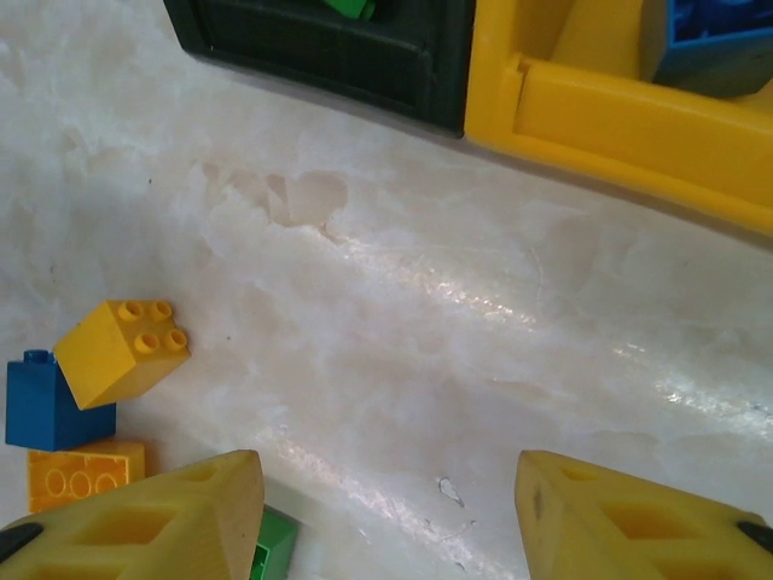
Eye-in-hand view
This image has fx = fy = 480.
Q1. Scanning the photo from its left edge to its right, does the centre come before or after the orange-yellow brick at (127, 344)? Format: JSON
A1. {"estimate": "after"}

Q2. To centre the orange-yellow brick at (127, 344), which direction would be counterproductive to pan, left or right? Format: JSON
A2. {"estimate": "right"}

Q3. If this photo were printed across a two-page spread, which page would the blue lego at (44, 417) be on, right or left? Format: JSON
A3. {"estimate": "left"}

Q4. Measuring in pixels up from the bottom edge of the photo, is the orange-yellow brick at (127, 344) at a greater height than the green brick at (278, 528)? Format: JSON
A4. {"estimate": "yes"}

